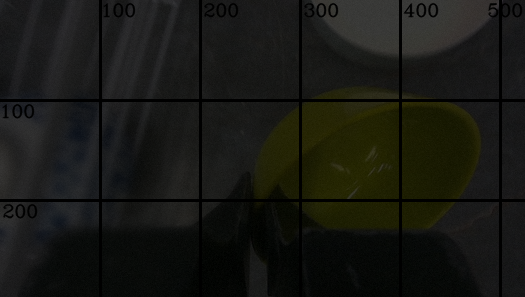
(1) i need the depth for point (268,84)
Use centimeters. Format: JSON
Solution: {"estimate_cm": 21.8}
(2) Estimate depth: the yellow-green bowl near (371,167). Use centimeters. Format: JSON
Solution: {"estimate_cm": 16.3}
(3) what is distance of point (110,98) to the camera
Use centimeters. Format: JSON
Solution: {"estimate_cm": 22.6}
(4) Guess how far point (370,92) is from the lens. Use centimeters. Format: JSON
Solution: {"estimate_cm": 11.1}
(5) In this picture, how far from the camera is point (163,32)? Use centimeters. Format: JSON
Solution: {"estimate_cm": 22.9}
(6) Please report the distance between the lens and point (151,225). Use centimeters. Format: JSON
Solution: {"estimate_cm": 21.7}
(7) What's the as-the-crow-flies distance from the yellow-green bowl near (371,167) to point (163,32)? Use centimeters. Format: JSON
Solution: {"estimate_cm": 19.9}
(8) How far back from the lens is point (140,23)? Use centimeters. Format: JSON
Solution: {"estimate_cm": 23.1}
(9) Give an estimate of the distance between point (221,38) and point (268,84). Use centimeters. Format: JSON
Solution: {"estimate_cm": 5.8}
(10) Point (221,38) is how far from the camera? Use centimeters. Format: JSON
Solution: {"estimate_cm": 22.4}
